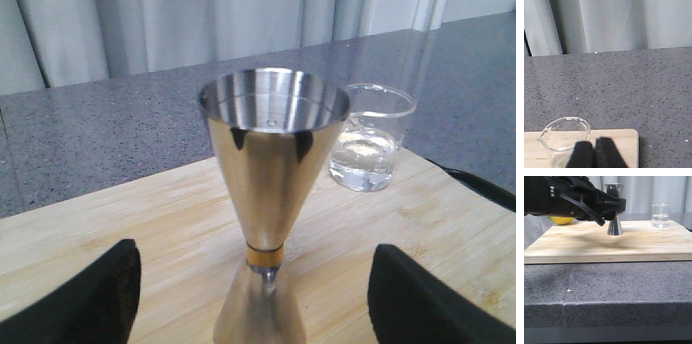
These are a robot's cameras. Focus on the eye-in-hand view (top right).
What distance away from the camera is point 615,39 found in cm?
64.0

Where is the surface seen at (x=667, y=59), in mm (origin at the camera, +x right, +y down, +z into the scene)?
(100, -41, 597)

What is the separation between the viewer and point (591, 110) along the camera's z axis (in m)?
0.499

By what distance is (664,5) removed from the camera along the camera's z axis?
0.609 m

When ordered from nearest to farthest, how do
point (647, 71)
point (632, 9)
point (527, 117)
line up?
point (527, 117), point (647, 71), point (632, 9)

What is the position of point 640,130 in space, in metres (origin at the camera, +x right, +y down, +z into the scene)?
(0.041, 0.059, 0.451)

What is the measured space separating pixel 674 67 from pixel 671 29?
0.089m

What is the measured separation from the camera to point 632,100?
50.8 cm

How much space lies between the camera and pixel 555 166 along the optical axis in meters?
0.339

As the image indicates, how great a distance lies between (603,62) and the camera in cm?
61.4

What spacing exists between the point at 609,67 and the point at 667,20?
134 millimetres

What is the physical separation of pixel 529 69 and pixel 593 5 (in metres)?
0.162

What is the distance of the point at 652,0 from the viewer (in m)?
0.614

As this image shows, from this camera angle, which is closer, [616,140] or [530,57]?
[616,140]

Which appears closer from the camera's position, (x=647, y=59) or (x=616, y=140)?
(x=616, y=140)

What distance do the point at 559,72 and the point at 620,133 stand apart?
8.65 inches

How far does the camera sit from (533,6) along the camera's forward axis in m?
0.614

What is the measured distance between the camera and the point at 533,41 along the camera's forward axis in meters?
0.661

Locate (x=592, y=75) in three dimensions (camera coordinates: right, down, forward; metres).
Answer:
(-0.026, -0.015, 0.583)

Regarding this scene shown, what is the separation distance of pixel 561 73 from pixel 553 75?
0.015 meters

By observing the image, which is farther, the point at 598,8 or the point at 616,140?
the point at 598,8

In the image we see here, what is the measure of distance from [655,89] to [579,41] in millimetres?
206

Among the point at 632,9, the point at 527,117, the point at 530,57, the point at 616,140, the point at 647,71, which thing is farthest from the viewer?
the point at 530,57
